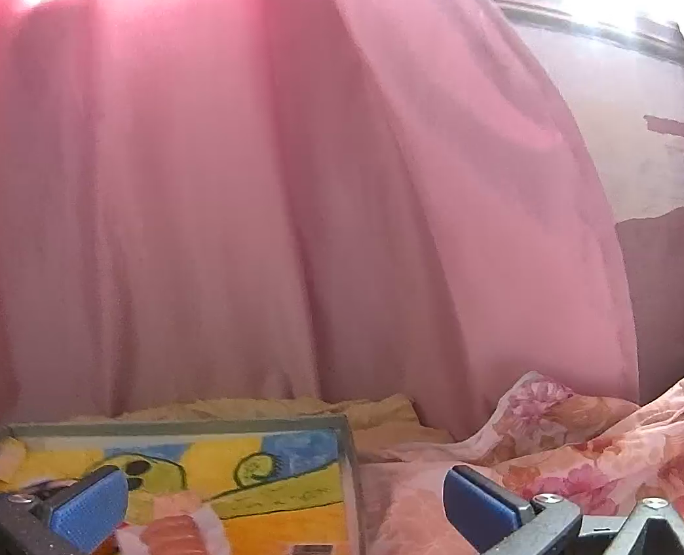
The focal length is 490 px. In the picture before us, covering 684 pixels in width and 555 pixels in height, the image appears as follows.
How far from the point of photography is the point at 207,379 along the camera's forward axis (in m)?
0.518

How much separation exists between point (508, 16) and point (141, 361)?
0.596m

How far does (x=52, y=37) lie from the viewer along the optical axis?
45.9 centimetres

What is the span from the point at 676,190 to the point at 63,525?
0.705m

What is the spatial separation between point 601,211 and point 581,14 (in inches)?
14.89

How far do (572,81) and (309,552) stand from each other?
0.574m

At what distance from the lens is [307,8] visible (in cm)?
46.7

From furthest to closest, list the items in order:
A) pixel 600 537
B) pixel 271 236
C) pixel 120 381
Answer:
pixel 120 381
pixel 271 236
pixel 600 537

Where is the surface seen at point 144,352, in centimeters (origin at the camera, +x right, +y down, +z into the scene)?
(-21.8, 8.0, 50.6)

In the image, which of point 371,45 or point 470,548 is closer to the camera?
point 470,548

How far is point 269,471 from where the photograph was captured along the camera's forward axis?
0.372 meters

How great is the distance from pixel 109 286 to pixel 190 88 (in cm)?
22.4

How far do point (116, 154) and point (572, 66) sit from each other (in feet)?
1.742

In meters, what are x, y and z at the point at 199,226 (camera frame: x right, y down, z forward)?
(-0.138, -0.053, 0.466)

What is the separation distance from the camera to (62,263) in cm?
48.9

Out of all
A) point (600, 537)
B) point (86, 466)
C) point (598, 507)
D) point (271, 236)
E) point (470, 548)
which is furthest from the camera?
point (271, 236)

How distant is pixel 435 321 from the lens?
0.490m

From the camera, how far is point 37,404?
1.677 feet

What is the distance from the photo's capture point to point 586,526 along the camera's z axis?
0.080 meters

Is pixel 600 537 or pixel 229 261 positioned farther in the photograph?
pixel 229 261

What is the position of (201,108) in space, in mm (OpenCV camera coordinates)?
(-128, -165, 435)

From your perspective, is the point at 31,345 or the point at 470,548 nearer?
the point at 470,548

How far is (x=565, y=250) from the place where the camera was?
0.328 metres
